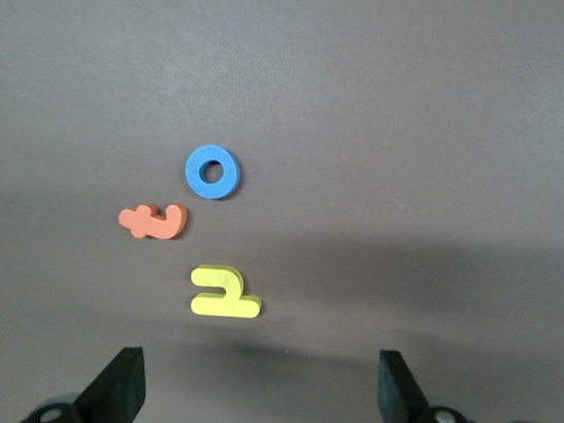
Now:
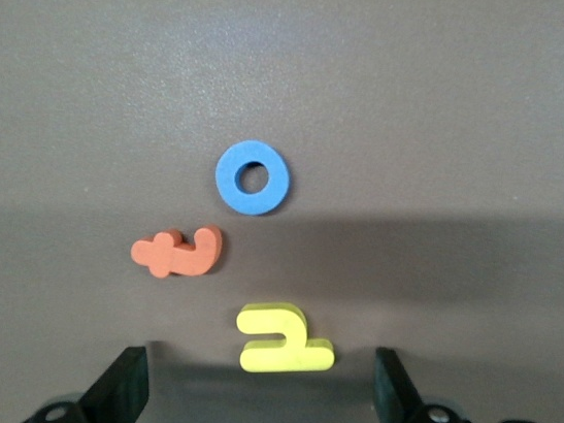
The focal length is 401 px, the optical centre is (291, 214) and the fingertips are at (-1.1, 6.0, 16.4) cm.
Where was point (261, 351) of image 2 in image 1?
[207, 300]
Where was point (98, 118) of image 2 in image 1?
[103, 115]
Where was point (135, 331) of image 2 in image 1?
[116, 277]
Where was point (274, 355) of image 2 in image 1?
[216, 303]
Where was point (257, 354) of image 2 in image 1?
[204, 301]
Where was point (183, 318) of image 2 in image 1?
[152, 270]
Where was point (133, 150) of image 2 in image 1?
[127, 142]
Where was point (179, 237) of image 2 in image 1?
[155, 210]
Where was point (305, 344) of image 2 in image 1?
[239, 297]
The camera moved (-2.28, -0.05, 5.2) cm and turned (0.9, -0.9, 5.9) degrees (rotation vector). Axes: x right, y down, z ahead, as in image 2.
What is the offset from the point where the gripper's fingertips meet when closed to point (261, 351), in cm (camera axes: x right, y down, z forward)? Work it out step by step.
Match in image 1: (207, 300)
Lens distortion: small
Corrected for the turn = (207, 300) rotated by (-0.9, 0.9, -5.9) degrees = (223, 314)
Disparity in x = 223 - 261 = -38 px
Pixels from centre = 223 - 291 = -68 px
Depth = (focal length * move right - pixels from centre * move ahead) / disparity = (401 * (-2.28) - (-68) * 5.2) / (-38) = (-914.28 - (-353.6)) / (-38) = -560.68 / (-38) = 14.8 cm
Right of the camera = (x - centre x) * depth / focal length = (261 - 291) * 14.8 / 401 = -1.1 cm
Down from the camera = (y - centre y) * depth / focal length = (351 - 214) * 14.8 / 401 = 5.1 cm
From the fingertips = (right, down, depth) - fingertips = (-1.1, 5.1, 14.8) - (-1.1, 6.0, 16.4) = (0.0, -0.9, -1.6) cm
Between the fingers? maybe
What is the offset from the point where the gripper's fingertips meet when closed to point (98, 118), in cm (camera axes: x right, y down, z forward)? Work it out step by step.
Match in image 1: (103, 115)
Lens distortion: small
Corrected for the turn = (103, 115) rotated by (-0.9, 0.9, -5.9) degrees = (103, 142)
Disparity in y = 142 - 118 = 24 px
Pixels from centre = 142 - 214 = -72 px
Depth = (focal length * move down - pixels from centre * move ahead) / disparity = (401 * (-0.05) - (-72) * 5.2) / 24 = (-20.05 - (-374.4)) / 24 = 354.35 / 24 = 14.8 cm
Right of the camera = (x - centre x) * depth / focal length = (98 - 291) * 14.8 / 401 = -7.1 cm
Down from the camera = (y - centre y) * depth / focal length = (118 - 214) * 14.8 / 401 = -3.5 cm
From the fingertips = (right, down, depth) - fingertips = (-7.1, -3.5, 14.8) - (-1.1, 6.0, 16.4) = (-6.0, -9.5, -1.6) cm
Between the fingers? no
